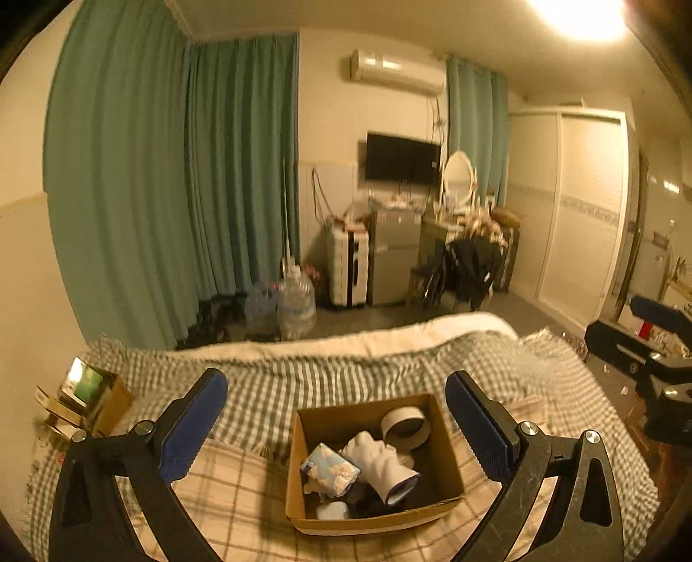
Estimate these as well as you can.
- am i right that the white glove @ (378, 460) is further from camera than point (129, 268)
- no
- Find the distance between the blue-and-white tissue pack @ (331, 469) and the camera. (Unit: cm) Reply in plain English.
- The blue-and-white tissue pack @ (331, 469) sits about 31.5 centimetres away.
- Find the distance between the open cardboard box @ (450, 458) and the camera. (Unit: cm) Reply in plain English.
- 28.8 centimetres from the camera.
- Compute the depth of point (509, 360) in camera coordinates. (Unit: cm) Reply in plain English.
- Somewhere near 48.0 centimetres.
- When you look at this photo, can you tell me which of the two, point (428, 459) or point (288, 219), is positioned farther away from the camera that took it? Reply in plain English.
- My answer is point (288, 219).
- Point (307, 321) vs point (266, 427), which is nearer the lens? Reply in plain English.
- Point (266, 427), it seems.
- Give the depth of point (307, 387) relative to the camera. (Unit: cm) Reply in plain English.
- It's about 51.8 centimetres away.
